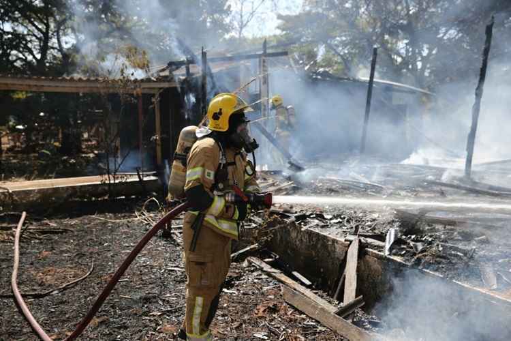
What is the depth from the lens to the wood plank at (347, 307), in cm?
400.4
